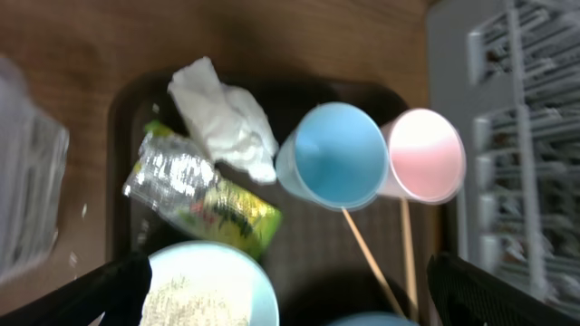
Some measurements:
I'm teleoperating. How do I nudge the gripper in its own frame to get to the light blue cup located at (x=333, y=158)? It's 38 mm right, 44 mm down and 176 mm forward in the gripper's frame.
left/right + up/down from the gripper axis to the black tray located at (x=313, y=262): To line the gripper up with the black tray located at (x=313, y=262) in its own frame, it should move 20 mm right and 133 mm down.
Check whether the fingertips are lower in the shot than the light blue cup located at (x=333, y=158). Yes.
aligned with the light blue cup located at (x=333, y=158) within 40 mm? No.
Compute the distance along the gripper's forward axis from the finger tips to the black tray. 137 mm from the fingertips.
